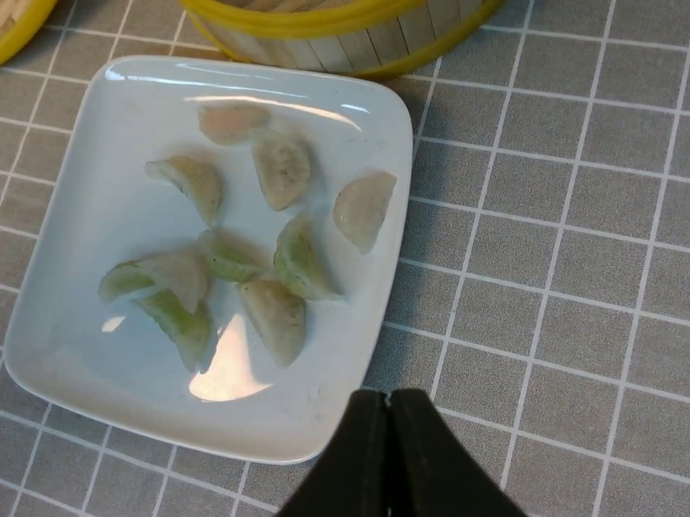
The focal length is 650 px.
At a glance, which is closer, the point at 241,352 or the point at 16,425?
the point at 241,352

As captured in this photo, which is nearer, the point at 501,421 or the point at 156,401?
the point at 501,421

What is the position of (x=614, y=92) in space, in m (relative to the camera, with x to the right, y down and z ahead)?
(0.153, -0.095, 0.369)

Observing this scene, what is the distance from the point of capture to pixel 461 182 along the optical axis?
0.38 meters

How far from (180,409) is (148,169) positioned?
0.15 metres

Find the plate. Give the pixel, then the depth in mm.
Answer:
[100, 164], 445 mm

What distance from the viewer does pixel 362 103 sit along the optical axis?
1.268ft

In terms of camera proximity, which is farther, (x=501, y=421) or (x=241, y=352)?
(x=241, y=352)

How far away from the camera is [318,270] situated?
14.76 inches

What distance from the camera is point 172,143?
17.03 inches

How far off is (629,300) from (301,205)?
190 millimetres

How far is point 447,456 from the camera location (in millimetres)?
89

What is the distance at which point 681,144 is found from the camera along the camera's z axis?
353mm

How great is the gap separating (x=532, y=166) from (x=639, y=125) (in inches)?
2.41

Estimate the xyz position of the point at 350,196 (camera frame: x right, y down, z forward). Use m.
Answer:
(0.003, -0.035, 0.367)

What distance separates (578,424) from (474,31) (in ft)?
0.78

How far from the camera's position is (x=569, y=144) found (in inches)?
14.52

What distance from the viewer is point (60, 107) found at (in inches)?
19.10
